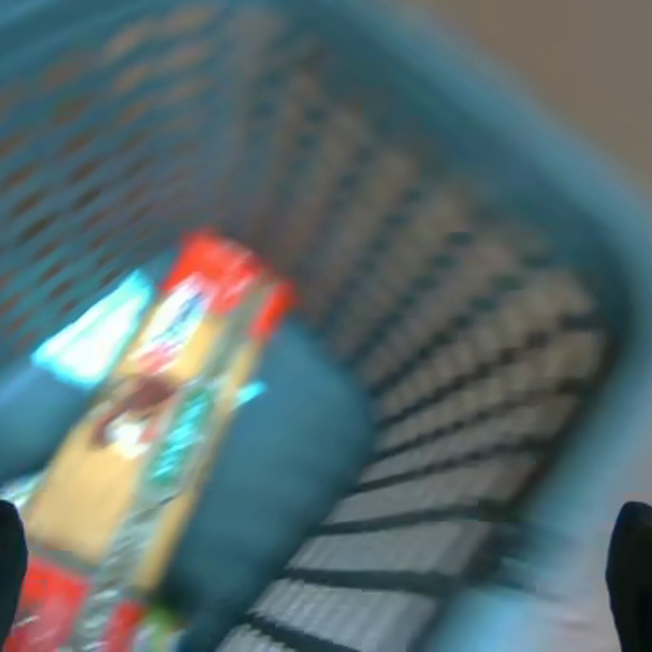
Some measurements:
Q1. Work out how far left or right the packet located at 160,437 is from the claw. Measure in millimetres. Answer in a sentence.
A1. The lateral offset of the packet located at 160,437 from the gripper fingertips is 96 millimetres left.

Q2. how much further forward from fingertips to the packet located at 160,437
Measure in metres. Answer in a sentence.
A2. The approach-axis offset between the TCP and the packet located at 160,437 is 0.244 metres.

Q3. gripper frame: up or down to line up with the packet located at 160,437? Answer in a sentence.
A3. For pointing at the packet located at 160,437, the required vertical shift in the gripper's frame is down.

